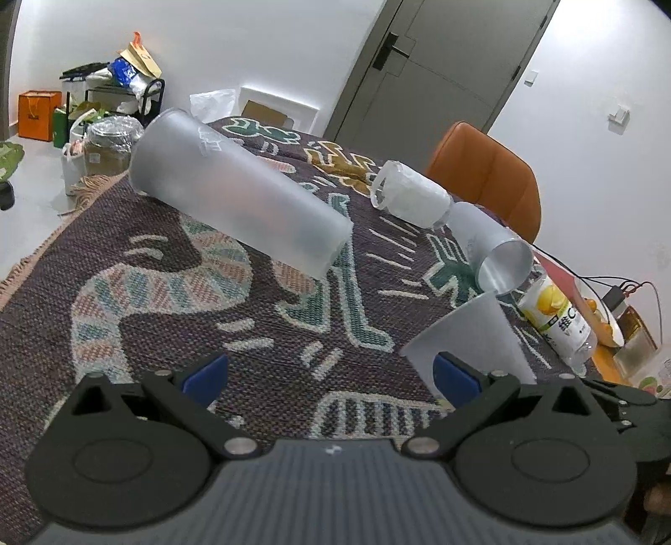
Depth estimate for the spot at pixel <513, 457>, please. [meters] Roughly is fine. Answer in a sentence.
Along the camera's viewing axis, the spot at pixel <513, 457> is 0.05 meters out.
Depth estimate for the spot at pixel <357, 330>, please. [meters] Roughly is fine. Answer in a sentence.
Along the camera's viewing axis, the spot at pixel <357, 330> is 0.23 meters out.
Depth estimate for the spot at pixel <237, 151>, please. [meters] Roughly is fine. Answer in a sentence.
Along the camera's viewing axis, the spot at pixel <237, 151> is 0.22 meters out.
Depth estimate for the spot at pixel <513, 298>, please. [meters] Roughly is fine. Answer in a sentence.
Along the camera's viewing axis, the spot at pixel <513, 298> is 0.38 meters out.
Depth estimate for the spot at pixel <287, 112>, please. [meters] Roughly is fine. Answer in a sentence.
Along the camera's viewing axis, the spot at pixel <287, 112> is 1.48 meters out.
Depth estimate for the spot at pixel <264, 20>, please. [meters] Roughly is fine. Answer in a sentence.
Along the camera's viewing axis, the spot at pixel <264, 20> is 1.14 meters out.
